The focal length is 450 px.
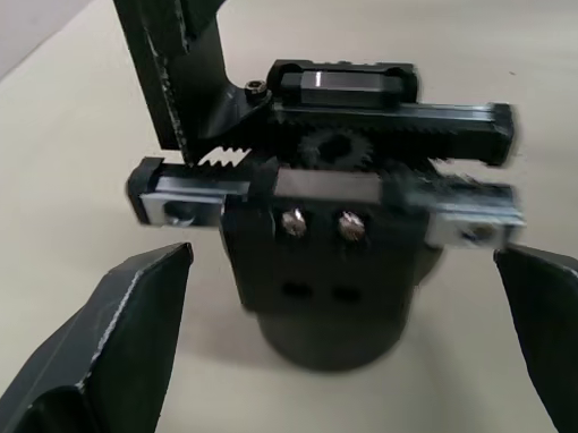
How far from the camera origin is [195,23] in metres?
0.079

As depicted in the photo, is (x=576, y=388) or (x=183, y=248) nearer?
(x=576, y=388)

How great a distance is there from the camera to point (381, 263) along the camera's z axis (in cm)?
8.5

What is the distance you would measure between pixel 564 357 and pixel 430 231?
0.102 ft

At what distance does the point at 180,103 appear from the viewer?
0.297 feet

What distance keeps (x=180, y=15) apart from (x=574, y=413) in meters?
0.092

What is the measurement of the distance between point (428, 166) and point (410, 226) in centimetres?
2.4

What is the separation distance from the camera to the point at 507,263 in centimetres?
9.3

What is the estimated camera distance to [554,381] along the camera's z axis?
0.076 meters

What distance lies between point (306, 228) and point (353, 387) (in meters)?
0.057

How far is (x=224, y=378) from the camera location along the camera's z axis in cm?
12.0

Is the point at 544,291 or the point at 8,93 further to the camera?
the point at 8,93

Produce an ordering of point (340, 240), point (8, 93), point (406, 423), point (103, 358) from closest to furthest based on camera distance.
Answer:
1. point (103, 358)
2. point (340, 240)
3. point (406, 423)
4. point (8, 93)

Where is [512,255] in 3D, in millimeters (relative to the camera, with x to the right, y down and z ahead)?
(46, 8, 91)

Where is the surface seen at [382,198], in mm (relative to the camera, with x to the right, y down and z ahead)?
(17, -3, 82)

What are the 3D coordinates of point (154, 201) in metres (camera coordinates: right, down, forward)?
(-0.028, -0.003, 0.093)

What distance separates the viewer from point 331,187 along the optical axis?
0.275 ft

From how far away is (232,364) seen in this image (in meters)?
0.122

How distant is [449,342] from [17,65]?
0.279 metres

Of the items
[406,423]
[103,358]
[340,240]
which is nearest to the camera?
[103,358]

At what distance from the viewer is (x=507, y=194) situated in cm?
8.3

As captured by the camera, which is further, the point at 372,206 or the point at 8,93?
the point at 8,93

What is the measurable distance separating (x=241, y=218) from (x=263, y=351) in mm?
56
